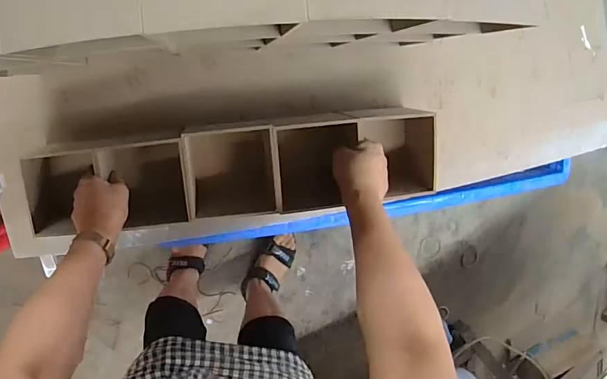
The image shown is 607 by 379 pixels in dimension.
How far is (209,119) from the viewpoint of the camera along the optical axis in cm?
58.8

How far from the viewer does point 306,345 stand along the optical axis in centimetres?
124.2

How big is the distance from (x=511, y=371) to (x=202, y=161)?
1.36 meters

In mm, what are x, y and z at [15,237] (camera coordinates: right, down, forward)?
(-468, 91, 581)

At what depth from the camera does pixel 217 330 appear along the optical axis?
114.8cm

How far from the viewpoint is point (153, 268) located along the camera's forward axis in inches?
43.21

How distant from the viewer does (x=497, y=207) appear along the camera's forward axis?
4.112ft

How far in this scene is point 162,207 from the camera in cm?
82.7

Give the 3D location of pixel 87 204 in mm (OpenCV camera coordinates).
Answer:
(-258, 21, 464)

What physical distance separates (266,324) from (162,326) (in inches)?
8.51

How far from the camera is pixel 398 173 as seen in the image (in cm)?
65.8

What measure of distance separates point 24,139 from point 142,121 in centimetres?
19.8

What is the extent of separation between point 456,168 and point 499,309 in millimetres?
948

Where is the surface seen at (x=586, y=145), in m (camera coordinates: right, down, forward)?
(0.608, -0.073, 0.750)

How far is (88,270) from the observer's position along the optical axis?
40.2cm

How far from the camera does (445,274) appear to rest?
1.28 metres
